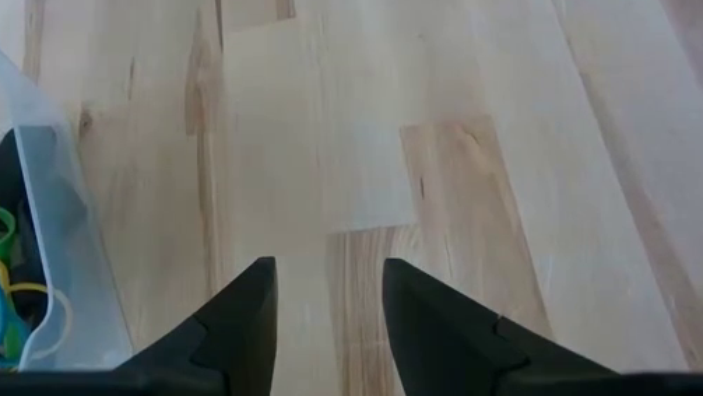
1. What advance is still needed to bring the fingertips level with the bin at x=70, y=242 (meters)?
About 0.114 m.
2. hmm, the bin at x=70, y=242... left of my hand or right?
Left.
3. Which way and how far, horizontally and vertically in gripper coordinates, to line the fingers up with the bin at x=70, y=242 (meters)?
Left by 0.124 m / down by 0.045 m.
